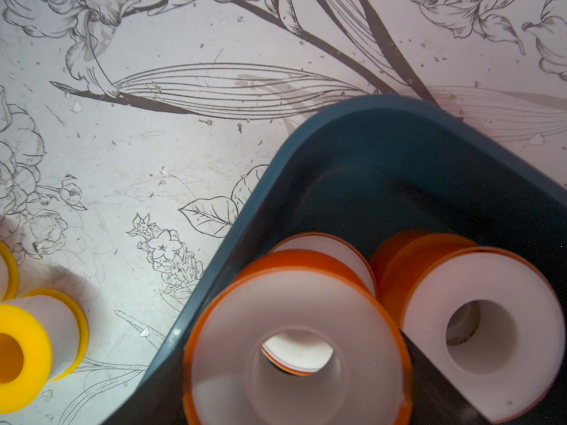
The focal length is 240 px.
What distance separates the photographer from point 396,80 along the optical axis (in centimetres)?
15.6

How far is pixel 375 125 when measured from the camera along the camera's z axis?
0.107 meters

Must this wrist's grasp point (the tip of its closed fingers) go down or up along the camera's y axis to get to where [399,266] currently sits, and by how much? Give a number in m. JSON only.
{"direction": "up", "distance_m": 0.023}

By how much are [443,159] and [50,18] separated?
0.862ft

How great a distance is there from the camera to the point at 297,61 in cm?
16.0

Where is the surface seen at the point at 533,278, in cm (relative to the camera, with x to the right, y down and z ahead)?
(10.5, 2.6, 9.5)

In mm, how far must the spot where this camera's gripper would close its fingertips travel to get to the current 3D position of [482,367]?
84

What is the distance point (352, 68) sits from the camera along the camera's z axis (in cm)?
15.8

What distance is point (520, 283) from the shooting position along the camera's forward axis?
96mm

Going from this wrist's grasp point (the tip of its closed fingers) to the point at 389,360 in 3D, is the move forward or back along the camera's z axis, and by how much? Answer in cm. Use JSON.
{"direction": "back", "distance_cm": 3.1}

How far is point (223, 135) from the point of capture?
163mm

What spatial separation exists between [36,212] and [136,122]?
8.8 centimetres

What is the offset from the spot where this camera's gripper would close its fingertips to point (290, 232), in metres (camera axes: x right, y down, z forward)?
(0.000, -0.037, 0.060)

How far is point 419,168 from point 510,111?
0.298 feet

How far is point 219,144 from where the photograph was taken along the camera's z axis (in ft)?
0.534

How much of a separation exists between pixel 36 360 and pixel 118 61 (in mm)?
180

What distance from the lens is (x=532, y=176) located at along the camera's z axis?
8.9 centimetres

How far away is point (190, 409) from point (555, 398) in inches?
6.27

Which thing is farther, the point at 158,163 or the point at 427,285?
the point at 158,163

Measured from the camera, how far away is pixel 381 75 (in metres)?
0.157

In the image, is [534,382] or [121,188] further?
[121,188]

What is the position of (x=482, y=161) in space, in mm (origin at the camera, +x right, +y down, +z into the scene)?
(83, -20, 95)

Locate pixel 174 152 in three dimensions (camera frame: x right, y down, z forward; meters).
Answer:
(-0.073, -0.038, 0.165)

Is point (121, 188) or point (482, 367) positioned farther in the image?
point (121, 188)

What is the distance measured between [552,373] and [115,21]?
30.3 cm
